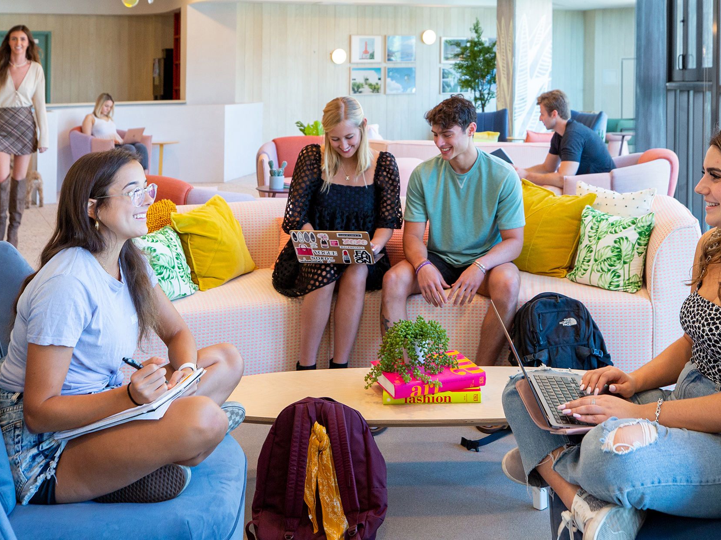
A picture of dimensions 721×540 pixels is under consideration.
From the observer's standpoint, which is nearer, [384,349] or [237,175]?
[384,349]

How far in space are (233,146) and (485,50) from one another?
4.04m

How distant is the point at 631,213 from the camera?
3765mm

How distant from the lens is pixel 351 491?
2412 mm

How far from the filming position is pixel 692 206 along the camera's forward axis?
20.8 feet

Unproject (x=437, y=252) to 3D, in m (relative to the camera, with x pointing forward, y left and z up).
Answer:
(3.76, -0.33, 0.08)

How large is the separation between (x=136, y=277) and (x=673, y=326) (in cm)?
229

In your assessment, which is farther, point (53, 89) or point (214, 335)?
point (53, 89)

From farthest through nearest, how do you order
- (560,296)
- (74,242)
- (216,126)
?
(216,126), (560,296), (74,242)

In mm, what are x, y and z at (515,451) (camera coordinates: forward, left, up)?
(2211, -395, -463)

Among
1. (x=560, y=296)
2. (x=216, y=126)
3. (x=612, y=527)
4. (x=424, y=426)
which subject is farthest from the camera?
(x=216, y=126)

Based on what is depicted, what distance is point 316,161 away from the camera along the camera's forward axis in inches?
149

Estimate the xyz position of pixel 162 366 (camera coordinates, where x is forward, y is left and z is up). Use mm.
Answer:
(2186, 483, -237)

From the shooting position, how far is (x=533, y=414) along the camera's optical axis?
196 centimetres

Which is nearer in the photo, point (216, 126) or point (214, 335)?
point (214, 335)

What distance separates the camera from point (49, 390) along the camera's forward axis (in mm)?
1826

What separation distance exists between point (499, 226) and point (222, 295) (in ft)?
3.90

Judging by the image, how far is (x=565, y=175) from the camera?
581 cm

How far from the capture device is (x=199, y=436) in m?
1.84

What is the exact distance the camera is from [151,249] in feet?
11.4

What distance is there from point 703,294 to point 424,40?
12869mm

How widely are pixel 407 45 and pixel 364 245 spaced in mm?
11483

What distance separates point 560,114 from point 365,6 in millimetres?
8730
